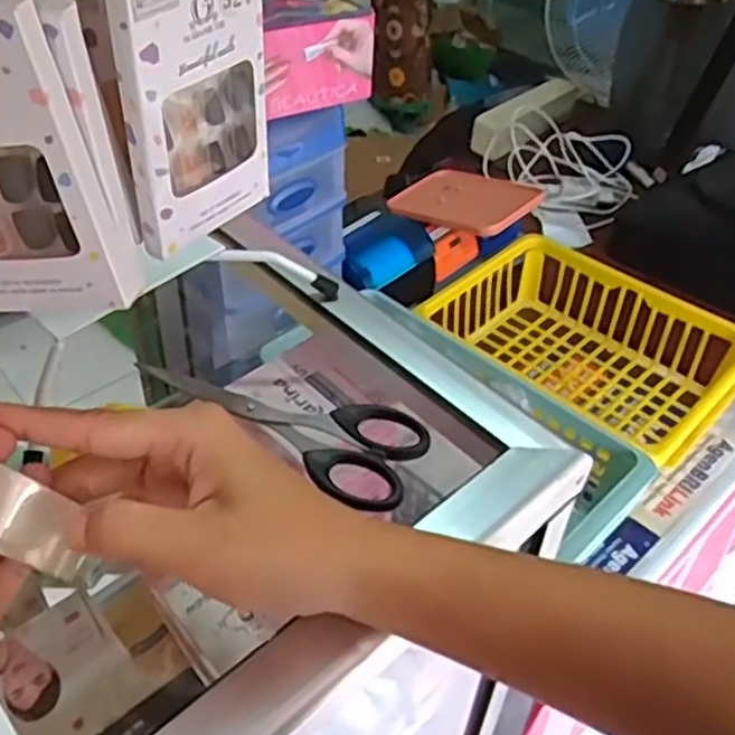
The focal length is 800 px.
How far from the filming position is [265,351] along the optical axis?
652 mm

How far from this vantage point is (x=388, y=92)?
2.51 metres

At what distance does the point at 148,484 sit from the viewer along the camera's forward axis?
299 millimetres

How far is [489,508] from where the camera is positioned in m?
0.40

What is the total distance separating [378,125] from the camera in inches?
100.36

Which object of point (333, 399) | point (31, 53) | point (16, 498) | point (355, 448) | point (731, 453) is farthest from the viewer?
point (731, 453)

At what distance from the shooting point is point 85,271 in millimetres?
300

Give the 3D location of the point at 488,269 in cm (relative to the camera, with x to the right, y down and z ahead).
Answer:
(11.9, -9.8, 79.1)

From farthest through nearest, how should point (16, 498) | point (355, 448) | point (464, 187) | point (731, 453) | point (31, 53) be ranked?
point (464, 187) > point (731, 453) > point (355, 448) > point (16, 498) > point (31, 53)

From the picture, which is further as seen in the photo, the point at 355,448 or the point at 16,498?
the point at 355,448

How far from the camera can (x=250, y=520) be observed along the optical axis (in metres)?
0.28

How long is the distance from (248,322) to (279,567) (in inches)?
15.41

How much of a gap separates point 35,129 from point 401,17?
7.705 feet

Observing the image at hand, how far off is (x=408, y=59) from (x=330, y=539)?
239.4 centimetres

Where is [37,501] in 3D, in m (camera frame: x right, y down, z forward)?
(-0.112, 0.045, 0.273)

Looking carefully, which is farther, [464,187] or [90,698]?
[464,187]

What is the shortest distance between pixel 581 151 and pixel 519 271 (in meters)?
0.30

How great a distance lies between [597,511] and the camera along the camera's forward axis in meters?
0.62

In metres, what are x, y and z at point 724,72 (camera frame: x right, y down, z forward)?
(0.334, -0.277, 0.747)

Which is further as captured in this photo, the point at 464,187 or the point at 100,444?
the point at 464,187

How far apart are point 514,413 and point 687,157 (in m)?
0.55

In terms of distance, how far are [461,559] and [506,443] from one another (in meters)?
0.10

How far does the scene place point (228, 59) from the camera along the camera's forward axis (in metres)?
0.32
